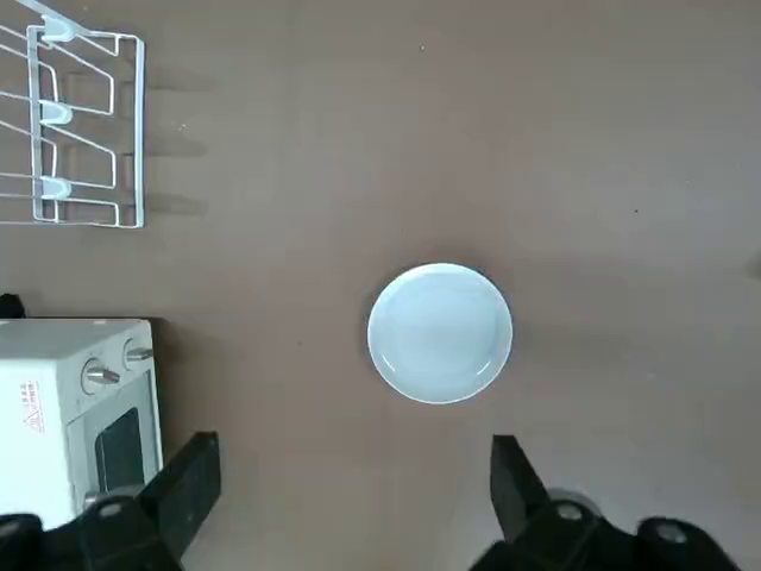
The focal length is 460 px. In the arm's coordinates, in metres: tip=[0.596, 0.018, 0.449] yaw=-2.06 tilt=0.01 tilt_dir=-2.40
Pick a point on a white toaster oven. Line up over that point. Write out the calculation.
White toaster oven: pixel (80, 433)
Going straight down, the gripper lands at: (379, 286)
Error right in the image ~ -0.288 m
Error up in the image ~ -0.121 m
Image right, in the arm's axes = (cos(yaw), sin(yaw)) = (cos(-2.06), sin(-2.06)) = (-0.470, -0.883)
Image up, in the arm's axes = (-sin(yaw), cos(yaw)) = (0.883, -0.470)
Move = error right * image right + error up * image up = -0.288 * (-0.470, -0.883) + (-0.121) * (0.883, -0.470) = (0.029, 0.311) m
New position = tip + move = (0.596, 0.018) + (0.029, 0.311) = (0.625, 0.329) m
Distance to move = sqrt(0.029**2 + 0.311**2) = 0.312 m
Lined up already (within 0.02 m)? 0.312 >= 0.02, so no
